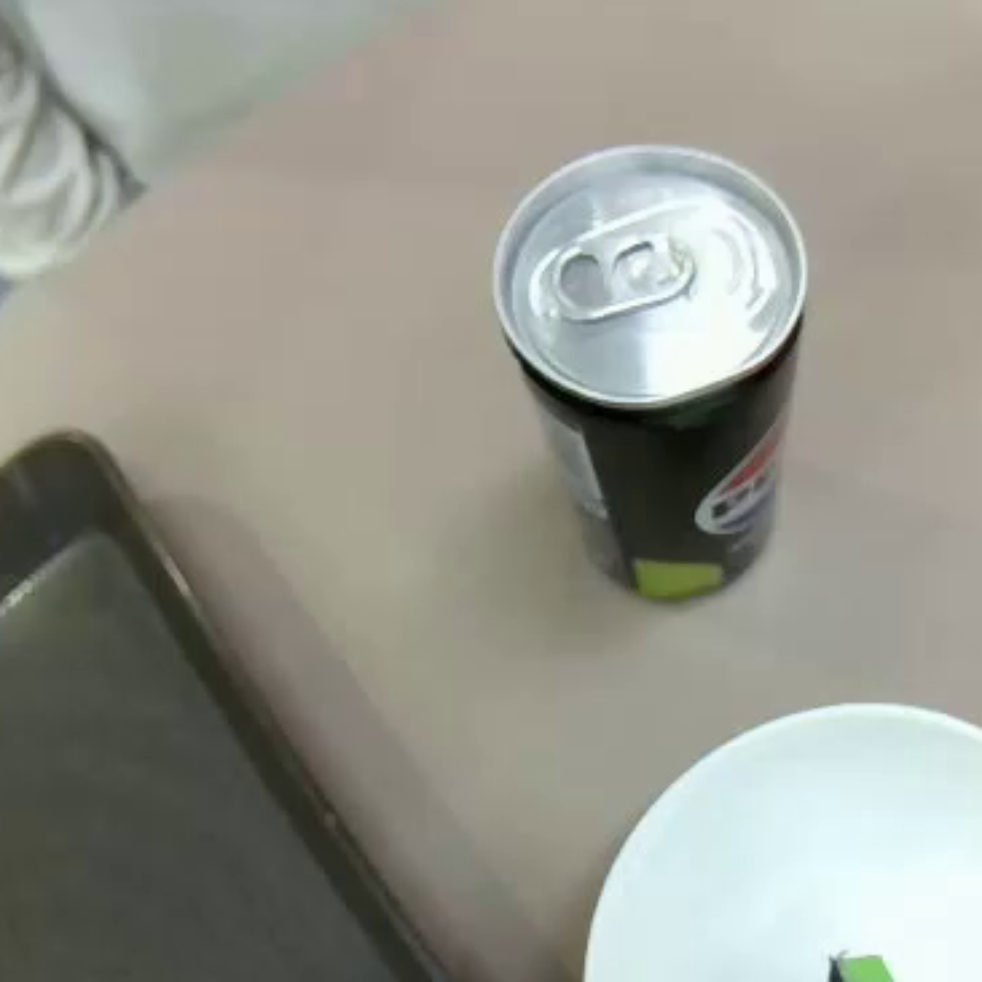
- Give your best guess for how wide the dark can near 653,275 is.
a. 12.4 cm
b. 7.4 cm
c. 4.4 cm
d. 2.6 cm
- c
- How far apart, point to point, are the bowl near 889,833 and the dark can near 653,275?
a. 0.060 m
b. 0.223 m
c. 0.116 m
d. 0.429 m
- c
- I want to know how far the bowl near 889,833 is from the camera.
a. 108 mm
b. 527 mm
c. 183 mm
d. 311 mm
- c
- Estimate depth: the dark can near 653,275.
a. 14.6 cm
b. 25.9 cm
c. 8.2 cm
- a
